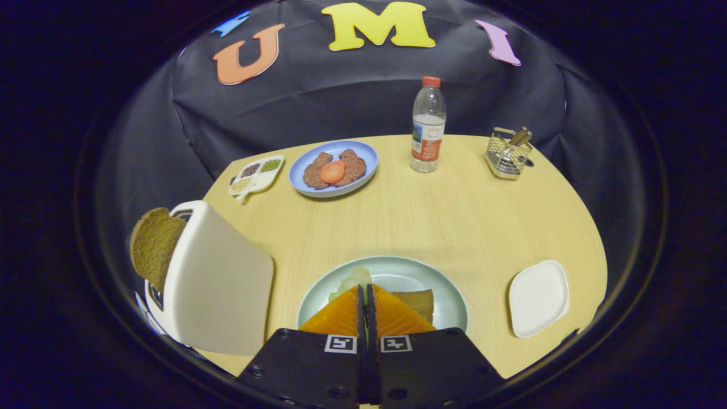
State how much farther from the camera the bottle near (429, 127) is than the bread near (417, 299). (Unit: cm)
10.8cm.
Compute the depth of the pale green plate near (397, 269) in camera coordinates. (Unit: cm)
21.7cm.
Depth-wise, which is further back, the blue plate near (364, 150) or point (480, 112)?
Point (480, 112).
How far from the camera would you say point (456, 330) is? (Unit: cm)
6.0cm.
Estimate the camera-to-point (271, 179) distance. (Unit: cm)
39.8cm.
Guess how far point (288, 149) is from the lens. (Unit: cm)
53.4cm.
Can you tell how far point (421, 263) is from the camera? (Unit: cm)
20.6cm.
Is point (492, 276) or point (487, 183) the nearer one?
Point (492, 276).
